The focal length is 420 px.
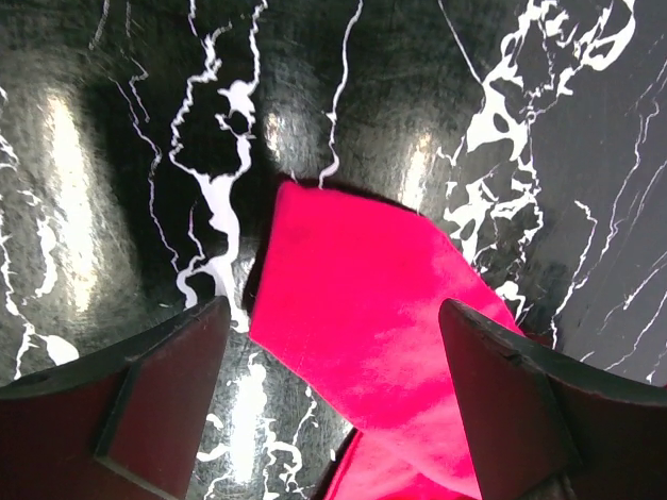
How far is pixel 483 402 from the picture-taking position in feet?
0.35

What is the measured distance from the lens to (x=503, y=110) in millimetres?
149

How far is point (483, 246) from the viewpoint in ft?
0.58

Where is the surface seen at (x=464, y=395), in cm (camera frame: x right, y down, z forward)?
(3.9, 4.3, 12.1)

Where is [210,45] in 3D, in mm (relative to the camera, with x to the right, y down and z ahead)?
(-34, -56, 114)

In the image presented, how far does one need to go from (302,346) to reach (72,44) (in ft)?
0.37

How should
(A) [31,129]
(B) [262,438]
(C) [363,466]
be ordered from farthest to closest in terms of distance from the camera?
(C) [363,466]
(B) [262,438]
(A) [31,129]

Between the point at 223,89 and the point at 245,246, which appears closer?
the point at 223,89

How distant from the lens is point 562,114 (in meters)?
0.16

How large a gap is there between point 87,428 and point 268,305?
82mm

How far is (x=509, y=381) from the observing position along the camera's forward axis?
91 millimetres

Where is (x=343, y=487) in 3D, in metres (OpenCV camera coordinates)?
(0.005, 0.128, 0.220)

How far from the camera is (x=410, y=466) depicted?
0.760 feet

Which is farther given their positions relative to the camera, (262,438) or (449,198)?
(262,438)

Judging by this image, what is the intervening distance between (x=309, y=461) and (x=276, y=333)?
0.10 meters

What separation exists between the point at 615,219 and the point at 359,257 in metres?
0.13

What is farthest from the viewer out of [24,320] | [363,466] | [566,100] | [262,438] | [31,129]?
[363,466]

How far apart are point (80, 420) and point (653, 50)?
0.21 meters

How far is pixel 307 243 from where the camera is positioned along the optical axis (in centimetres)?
14.3

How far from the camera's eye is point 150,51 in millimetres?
110

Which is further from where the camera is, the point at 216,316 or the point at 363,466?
the point at 363,466

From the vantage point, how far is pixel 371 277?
153mm
